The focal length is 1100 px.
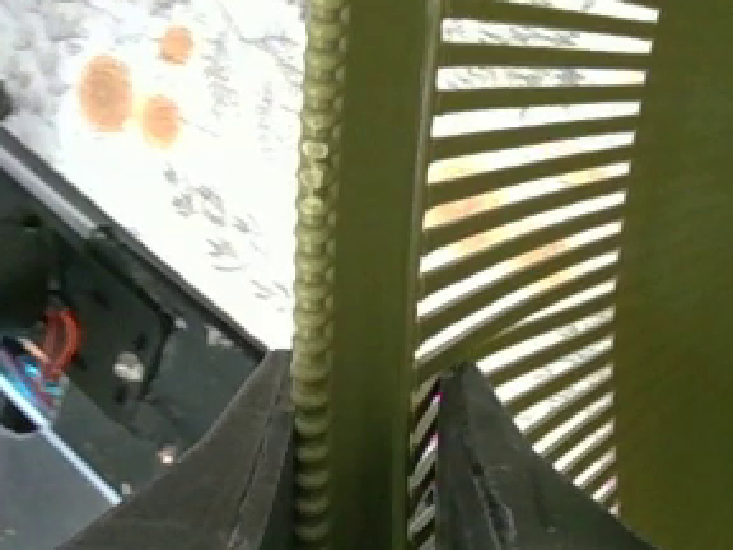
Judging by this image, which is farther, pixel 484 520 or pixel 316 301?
pixel 316 301

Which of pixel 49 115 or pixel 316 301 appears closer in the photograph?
pixel 316 301

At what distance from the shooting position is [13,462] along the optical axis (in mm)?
649

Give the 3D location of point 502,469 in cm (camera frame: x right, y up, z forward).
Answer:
(1.2, -1.8, 10.0)

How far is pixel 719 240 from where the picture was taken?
0.209 metres

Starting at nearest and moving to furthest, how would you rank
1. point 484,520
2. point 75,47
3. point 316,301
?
point 484,520 → point 316,301 → point 75,47

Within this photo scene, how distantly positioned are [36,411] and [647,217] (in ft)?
1.647

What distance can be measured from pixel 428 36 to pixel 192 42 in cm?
43.3

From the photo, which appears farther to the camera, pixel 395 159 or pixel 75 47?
pixel 75 47

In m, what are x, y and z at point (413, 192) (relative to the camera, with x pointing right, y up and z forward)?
(0.005, 0.009, 0.122)

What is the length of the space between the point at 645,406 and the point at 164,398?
0.406 metres

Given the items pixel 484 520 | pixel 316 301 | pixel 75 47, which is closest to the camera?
pixel 484 520

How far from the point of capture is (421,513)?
0.131 metres

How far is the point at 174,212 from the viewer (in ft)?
1.819

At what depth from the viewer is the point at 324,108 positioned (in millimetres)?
112

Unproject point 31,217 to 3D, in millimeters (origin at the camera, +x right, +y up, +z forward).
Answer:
(-183, 32, 603)

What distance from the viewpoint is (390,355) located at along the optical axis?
0.403 ft

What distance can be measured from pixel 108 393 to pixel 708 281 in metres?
0.436

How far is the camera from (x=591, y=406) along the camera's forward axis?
0.189m

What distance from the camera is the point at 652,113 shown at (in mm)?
192

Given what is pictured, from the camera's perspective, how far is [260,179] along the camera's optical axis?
20.49 inches

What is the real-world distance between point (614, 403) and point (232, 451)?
10.4 cm

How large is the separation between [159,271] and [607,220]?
40.9 centimetres
